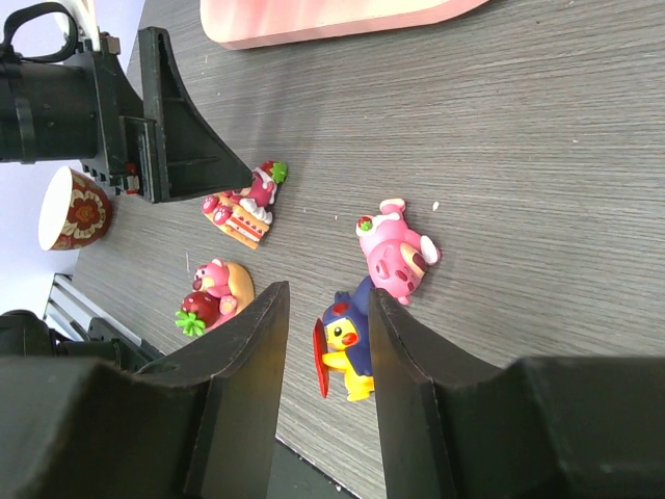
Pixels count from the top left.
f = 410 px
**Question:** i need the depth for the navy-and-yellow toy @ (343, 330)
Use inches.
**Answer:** 9.5

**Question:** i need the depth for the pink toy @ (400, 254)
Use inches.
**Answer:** 9.1

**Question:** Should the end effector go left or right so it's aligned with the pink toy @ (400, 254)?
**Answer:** right

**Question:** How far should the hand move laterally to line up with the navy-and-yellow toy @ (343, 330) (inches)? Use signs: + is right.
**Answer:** 0.3

